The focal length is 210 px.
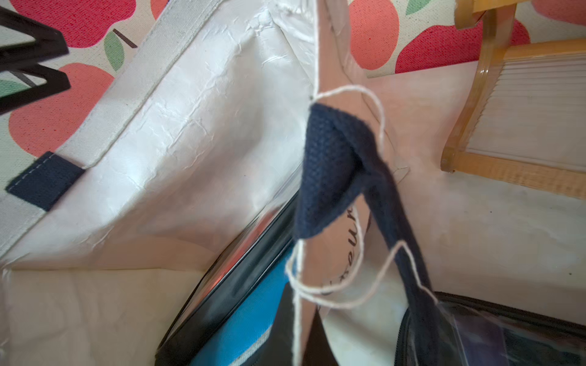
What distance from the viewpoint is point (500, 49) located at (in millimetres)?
241

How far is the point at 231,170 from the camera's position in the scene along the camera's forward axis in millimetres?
252

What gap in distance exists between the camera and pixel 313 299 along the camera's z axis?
65mm

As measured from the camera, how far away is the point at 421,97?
331mm

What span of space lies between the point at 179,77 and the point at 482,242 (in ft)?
1.006

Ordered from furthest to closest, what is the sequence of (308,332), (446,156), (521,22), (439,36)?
(439,36), (521,22), (446,156), (308,332)

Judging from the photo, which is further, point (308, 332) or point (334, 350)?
point (334, 350)

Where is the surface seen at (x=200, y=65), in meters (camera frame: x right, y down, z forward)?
(-0.073, -0.082, 0.160)

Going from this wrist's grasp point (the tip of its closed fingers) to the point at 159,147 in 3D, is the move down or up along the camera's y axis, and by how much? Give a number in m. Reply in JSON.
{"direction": "up", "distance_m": 0.076}

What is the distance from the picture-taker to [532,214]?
19.1 centimetres

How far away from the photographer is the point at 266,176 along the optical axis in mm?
273

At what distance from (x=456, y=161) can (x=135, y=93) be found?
318mm

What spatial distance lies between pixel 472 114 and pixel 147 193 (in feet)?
1.192

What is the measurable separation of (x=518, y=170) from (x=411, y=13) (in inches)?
11.71

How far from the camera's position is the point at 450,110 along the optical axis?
0.293 m

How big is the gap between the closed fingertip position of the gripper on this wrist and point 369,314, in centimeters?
15.8

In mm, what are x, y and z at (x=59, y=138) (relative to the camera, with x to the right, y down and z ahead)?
(-443, -70, 387)

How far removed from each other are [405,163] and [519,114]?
13.1 cm

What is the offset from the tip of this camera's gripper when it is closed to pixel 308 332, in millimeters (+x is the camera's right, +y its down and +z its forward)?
(4, -5, -31)

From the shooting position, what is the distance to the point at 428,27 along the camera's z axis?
1.150 feet

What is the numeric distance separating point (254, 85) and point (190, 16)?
6.2 cm

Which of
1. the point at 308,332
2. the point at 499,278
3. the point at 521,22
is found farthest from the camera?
the point at 521,22

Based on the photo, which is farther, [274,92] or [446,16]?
[446,16]

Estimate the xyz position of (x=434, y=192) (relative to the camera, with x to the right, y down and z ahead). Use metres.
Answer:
(0.169, 0.017, 0.246)

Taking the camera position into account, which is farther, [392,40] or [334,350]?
[392,40]

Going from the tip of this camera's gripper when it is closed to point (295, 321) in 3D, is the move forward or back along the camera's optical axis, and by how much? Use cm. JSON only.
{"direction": "back", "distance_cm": 3.0}

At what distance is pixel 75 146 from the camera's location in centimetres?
16.4
